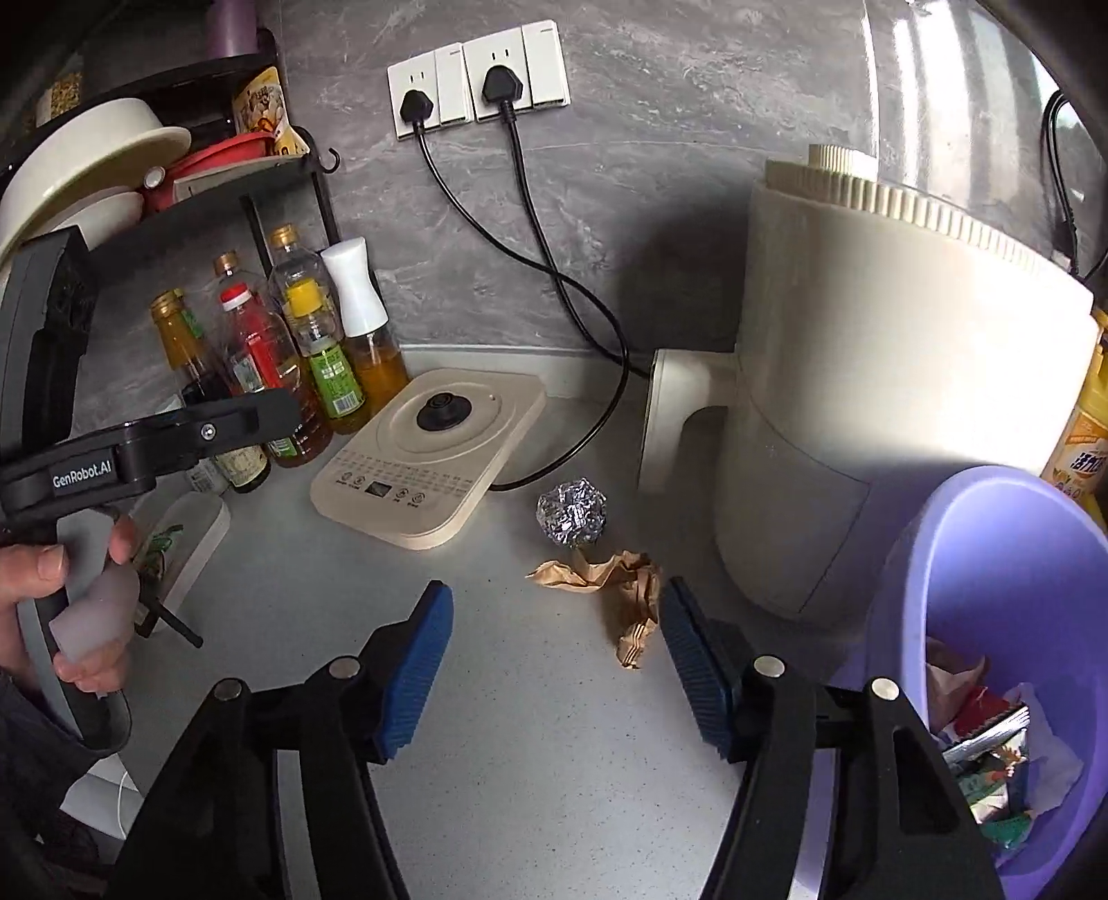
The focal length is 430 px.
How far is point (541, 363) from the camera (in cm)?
43.8
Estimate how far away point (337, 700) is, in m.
0.063
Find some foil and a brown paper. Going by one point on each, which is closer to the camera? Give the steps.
Foil: pixel (571, 517), depth ≈ 28.6 cm
Brown paper: pixel (636, 579), depth ≈ 25.9 cm
Depths: 25.9 < 28.6
Closer: brown paper
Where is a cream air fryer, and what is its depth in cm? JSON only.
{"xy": [906, 348], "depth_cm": 10.8}
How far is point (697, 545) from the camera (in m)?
0.297
